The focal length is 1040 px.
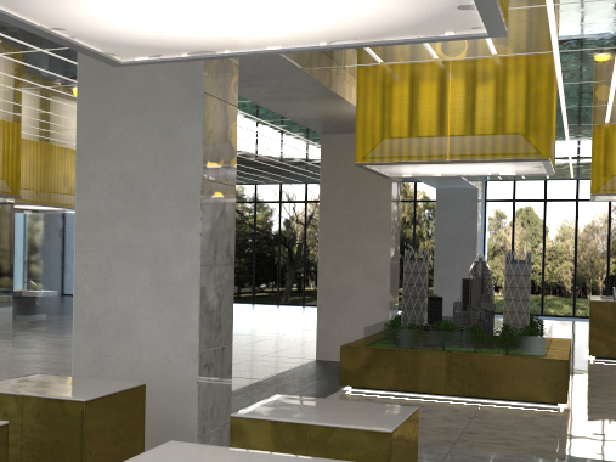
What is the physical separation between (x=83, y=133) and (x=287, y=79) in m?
5.83

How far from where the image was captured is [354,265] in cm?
2589

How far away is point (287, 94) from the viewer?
19469 mm

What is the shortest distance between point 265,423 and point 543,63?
1199 centimetres

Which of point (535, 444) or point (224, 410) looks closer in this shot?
point (224, 410)

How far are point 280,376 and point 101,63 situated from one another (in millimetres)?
10917

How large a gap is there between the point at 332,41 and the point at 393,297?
18.0 meters

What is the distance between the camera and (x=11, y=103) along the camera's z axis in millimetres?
23536

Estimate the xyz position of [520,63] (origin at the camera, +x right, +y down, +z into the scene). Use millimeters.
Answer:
(3337, -2765, 19429)

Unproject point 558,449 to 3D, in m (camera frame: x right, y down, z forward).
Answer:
(3.14, 2.91, 15.40)

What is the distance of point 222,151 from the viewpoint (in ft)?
42.8

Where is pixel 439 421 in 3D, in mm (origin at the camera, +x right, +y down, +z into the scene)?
(1890, 2919, 17231)

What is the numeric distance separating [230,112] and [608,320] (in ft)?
60.1

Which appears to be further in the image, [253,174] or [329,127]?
[253,174]

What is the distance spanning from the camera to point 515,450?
1505cm

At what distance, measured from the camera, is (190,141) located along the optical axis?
12338mm

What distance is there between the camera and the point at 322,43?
8518 mm

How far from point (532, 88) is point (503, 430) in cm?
598

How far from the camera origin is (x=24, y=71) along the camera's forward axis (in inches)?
757

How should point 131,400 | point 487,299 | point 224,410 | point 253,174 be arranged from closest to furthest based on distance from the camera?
point 131,400
point 224,410
point 487,299
point 253,174

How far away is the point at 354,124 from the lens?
2425cm

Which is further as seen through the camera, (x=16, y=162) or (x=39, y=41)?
(x=16, y=162)

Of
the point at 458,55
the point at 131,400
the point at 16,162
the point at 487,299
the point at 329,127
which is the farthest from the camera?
the point at 16,162
